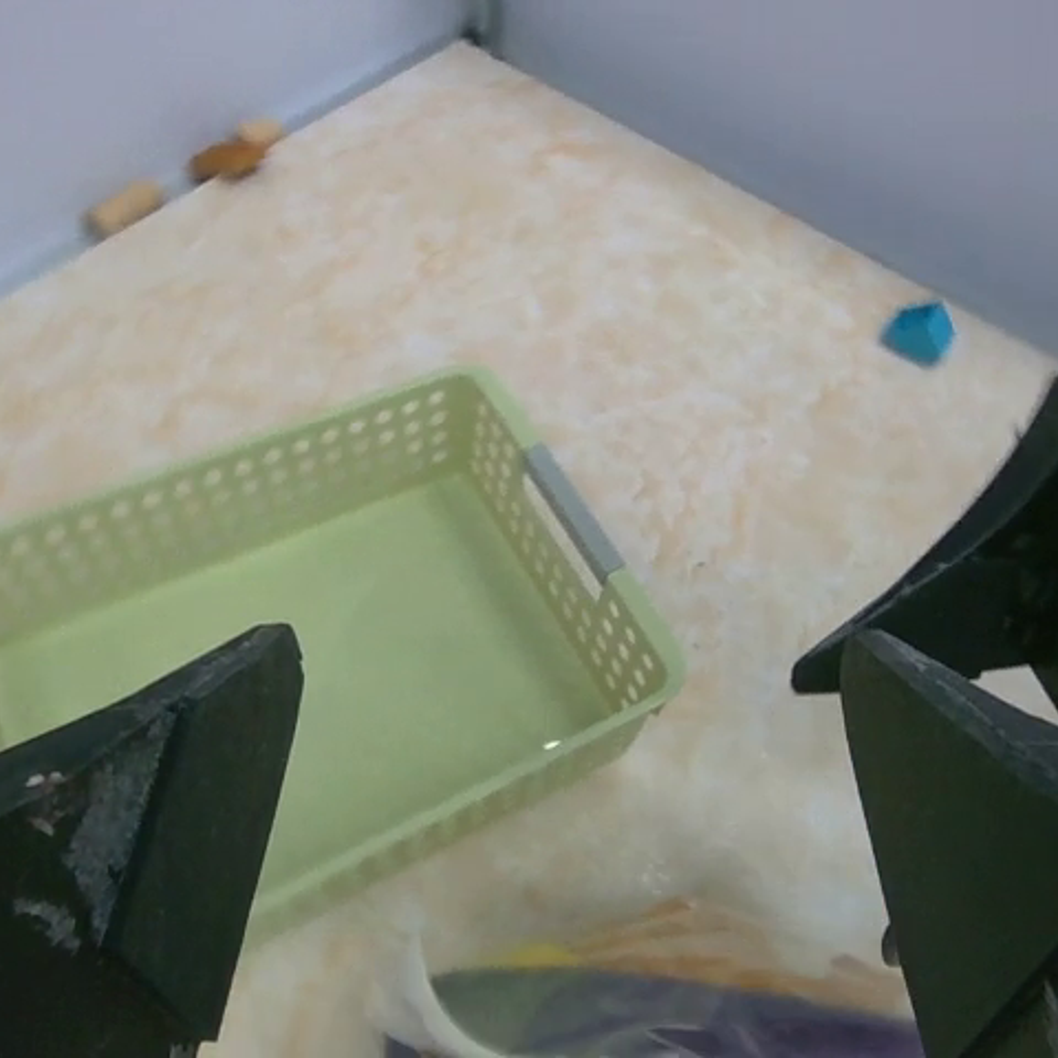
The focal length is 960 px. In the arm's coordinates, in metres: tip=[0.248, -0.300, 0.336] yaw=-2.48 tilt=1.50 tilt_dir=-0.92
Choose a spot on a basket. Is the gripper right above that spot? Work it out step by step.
Basket: at (386, 527)
Going straight down, the gripper lands at: (499, 1012)
Offset right in the image ~ -0.072 m
Offset up in the image ~ 0.244 m
Image right, in the arm's axes = (cos(yaw), sin(yaw)) = (cos(-2.48), sin(-2.48)) = (-0.789, -0.614)
Image up, in the arm's axes = (-sin(yaw), cos(yaw)) = (0.614, -0.789)
Move = offset right * image right + offset up * image up = -0.072 * (-0.789, -0.614) + 0.244 * (0.614, -0.789) = (0.207, -0.148) m
New position = tip + move = (0.248, -0.300) + (0.207, -0.148) = (0.455, -0.448) m
Distance to move = sqrt(0.207**2 + (-0.148)**2) = 0.254 m
Lined up (within 0.02 m)? 0.254 >= 0.02, so no
